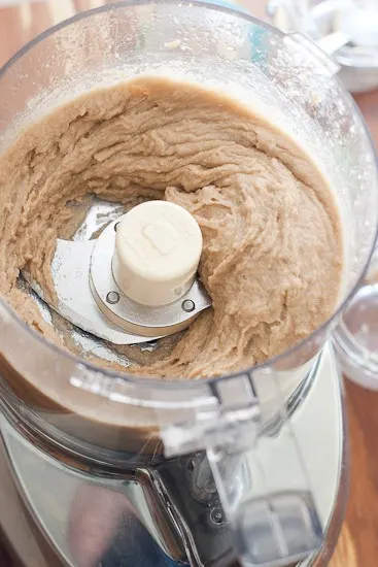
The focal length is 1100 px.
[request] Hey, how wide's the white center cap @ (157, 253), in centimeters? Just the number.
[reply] 4.1
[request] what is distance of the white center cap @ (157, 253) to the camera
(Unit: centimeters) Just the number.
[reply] 53.0
